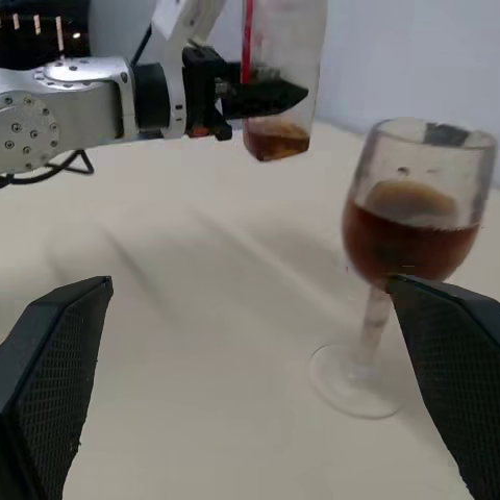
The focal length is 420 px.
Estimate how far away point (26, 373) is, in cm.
6.1
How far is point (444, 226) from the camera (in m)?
0.197
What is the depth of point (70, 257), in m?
0.387
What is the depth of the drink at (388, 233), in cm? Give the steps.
Actual size ~ 5.4 cm
Edge pixels: (344, 240), (455, 224)
Apparent size = sqrt((455 - 344)**2 + (240 - 224)**2) = 112 px
Depth = focal length * actual size / apparent size = 420 * 5.4 / 112 = 20.2 cm
